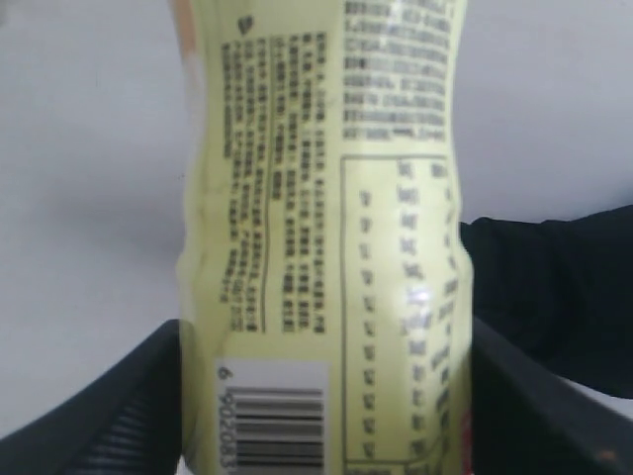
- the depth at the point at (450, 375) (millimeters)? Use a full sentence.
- The camera is separated from the point at (450, 375) by 83 mm.
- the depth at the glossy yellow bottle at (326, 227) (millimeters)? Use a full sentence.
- The camera is separated from the glossy yellow bottle at (326, 227) by 75 mm.
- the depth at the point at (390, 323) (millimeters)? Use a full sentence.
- The camera is separated from the point at (390, 323) by 74 mm.
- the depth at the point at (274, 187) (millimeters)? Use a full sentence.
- The camera is separated from the point at (274, 187) by 77 mm.
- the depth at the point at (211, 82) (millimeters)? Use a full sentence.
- The camera is separated from the point at (211, 82) by 83 mm.
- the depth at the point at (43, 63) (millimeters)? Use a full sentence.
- The camera is separated from the point at (43, 63) by 379 mm.
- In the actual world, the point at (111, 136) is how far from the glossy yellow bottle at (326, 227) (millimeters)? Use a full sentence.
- In the real scene, the point at (111, 136) and the glossy yellow bottle at (326, 227) are separated by 349 mm, point to point.
